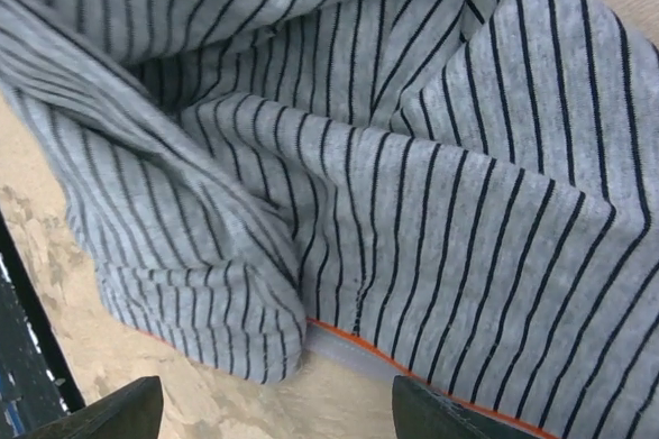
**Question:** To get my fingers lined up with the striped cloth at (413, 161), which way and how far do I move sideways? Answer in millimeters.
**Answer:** 37 to the right

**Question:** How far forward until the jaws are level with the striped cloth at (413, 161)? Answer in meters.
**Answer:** 0.026

